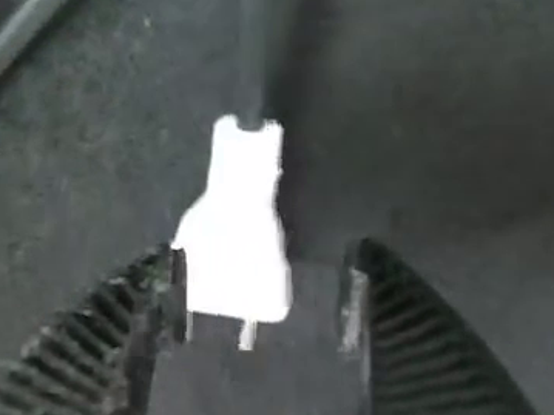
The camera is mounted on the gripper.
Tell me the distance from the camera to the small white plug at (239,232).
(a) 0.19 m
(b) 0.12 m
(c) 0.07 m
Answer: b
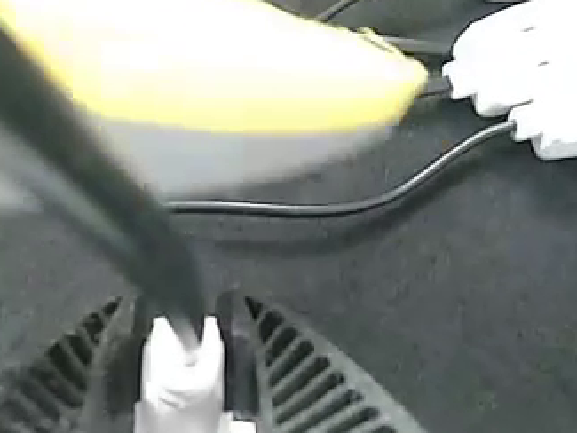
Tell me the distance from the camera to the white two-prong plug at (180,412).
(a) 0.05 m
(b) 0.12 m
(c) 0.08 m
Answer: b
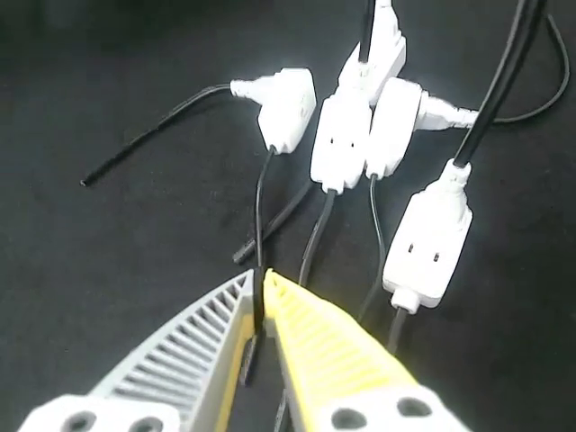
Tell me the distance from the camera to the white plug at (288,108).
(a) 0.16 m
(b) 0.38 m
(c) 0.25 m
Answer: c
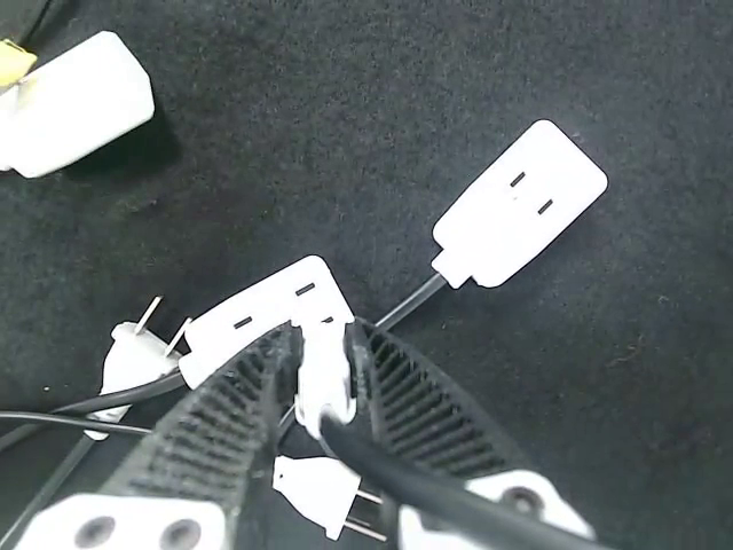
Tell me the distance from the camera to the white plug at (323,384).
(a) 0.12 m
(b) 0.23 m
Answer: a
